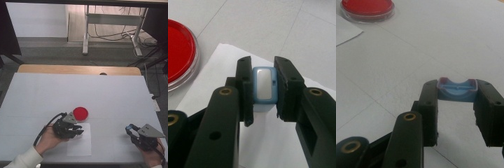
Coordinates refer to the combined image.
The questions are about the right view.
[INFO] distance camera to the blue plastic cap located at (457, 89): 84 mm
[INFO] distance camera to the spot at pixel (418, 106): 73 mm
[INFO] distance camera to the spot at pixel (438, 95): 84 mm
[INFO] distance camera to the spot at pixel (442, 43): 226 mm
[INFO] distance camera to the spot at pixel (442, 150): 129 mm
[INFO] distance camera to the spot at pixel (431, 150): 128 mm
